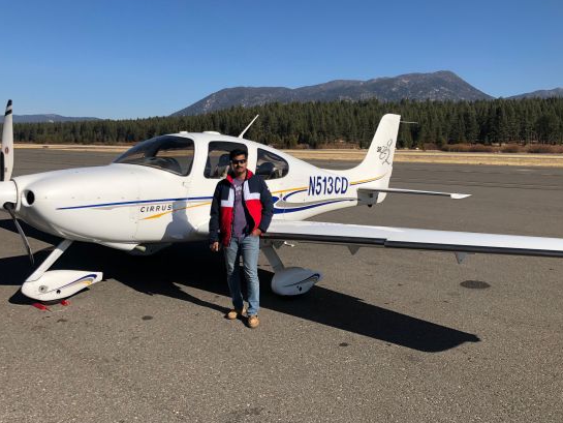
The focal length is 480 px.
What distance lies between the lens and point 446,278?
6616mm

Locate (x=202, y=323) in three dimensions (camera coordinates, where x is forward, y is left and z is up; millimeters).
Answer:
(4888, 793, -1124)

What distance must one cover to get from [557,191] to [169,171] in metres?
18.4

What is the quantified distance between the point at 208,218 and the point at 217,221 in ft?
4.26

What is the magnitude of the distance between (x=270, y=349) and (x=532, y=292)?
367cm

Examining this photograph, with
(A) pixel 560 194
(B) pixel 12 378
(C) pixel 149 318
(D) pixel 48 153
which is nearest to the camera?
(B) pixel 12 378

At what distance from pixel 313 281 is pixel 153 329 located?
1.99 m

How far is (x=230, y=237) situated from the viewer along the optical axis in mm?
4867

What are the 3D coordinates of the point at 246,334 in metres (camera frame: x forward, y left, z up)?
(4.63, 0.34, -1.17)

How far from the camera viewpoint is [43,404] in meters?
3.32

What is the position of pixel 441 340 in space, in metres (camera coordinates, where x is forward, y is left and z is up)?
(4.55, -1.50, -1.21)

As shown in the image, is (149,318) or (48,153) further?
(48,153)

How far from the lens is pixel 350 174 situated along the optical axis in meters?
9.04

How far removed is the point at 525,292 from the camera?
6.06 m

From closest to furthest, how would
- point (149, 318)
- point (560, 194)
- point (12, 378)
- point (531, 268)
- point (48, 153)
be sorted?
point (12, 378)
point (149, 318)
point (531, 268)
point (560, 194)
point (48, 153)

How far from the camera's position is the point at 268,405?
338 cm

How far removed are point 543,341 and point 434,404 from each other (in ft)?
5.85

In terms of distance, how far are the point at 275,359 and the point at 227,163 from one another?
10.2ft

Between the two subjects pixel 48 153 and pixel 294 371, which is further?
pixel 48 153

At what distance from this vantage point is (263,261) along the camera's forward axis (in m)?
7.44

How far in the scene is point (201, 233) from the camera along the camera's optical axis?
596 cm

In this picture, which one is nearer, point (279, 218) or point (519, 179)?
point (279, 218)

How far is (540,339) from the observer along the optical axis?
4597 millimetres
